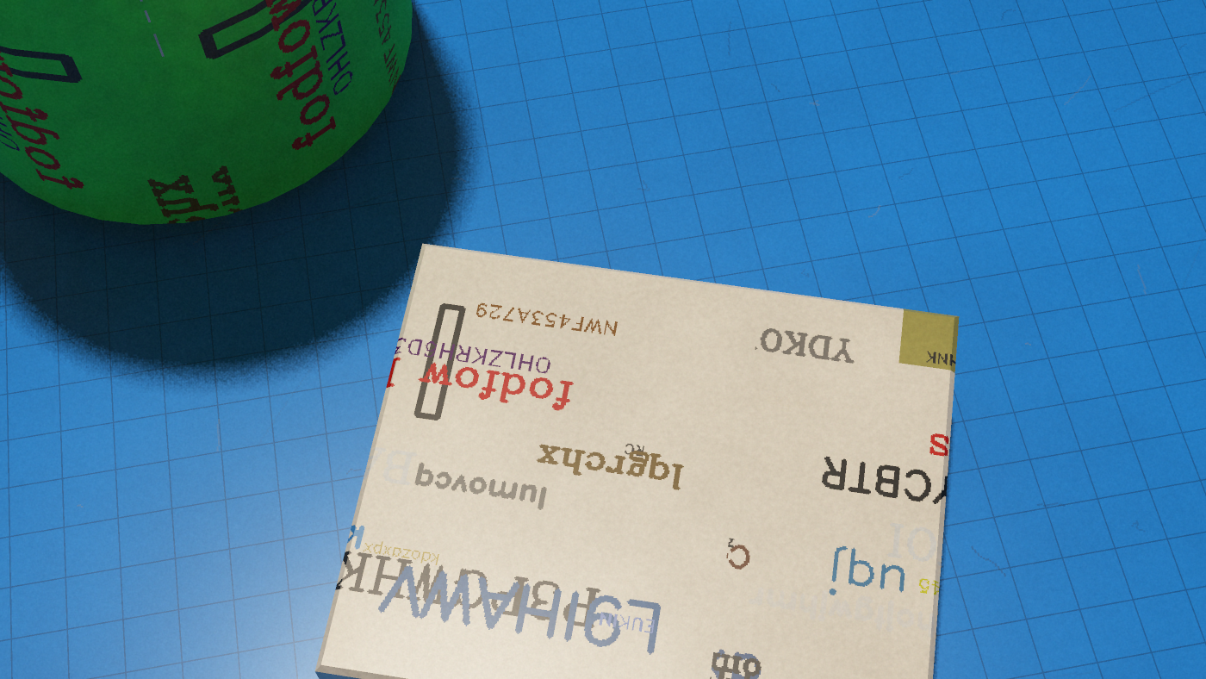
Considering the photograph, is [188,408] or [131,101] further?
[188,408]

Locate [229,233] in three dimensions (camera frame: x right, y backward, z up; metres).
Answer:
(-0.065, -0.291, 0.018)

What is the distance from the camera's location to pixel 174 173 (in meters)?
0.272

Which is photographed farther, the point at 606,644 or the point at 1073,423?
the point at 1073,423

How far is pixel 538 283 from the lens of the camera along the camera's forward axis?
0.255m

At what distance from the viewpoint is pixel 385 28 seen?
0.284 meters

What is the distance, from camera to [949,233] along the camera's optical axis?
29.0 centimetres

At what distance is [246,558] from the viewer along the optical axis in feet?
0.862

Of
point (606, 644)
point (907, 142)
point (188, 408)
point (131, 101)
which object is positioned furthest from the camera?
point (907, 142)

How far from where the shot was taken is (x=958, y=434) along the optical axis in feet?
0.890

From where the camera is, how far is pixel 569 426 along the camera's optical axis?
0.244 m

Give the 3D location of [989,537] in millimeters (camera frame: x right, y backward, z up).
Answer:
(61, -263, -31)

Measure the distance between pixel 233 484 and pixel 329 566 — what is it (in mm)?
22

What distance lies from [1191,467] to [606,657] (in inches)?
4.15

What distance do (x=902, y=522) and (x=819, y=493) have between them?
0.012 meters

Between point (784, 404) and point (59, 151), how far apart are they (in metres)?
0.123

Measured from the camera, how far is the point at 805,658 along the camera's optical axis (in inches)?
8.92

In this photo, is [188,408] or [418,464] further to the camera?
[188,408]

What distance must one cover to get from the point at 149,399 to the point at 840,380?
11.4 centimetres

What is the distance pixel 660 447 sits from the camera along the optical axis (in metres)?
0.242

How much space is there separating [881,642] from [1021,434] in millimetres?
59

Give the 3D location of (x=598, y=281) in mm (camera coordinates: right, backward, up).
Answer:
(-1, -255, 9)

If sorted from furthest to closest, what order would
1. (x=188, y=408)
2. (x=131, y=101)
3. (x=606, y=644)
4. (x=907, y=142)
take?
(x=907, y=142) → (x=188, y=408) → (x=131, y=101) → (x=606, y=644)
